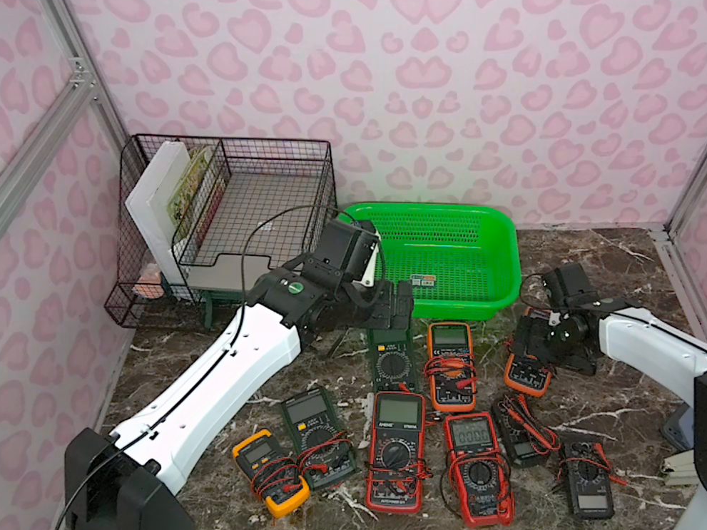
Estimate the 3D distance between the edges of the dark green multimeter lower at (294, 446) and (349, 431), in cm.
9.2
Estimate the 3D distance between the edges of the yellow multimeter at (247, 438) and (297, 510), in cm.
14.6
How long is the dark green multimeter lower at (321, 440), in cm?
14.5
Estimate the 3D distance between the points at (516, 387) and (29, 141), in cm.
88.6
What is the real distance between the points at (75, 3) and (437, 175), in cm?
71.8
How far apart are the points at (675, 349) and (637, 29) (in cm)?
62.8
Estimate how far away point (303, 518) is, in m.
0.837
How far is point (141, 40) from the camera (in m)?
0.929
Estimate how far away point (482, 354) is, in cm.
102.4
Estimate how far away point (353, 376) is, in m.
0.993
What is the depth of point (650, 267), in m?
1.159
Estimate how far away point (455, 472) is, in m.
0.834
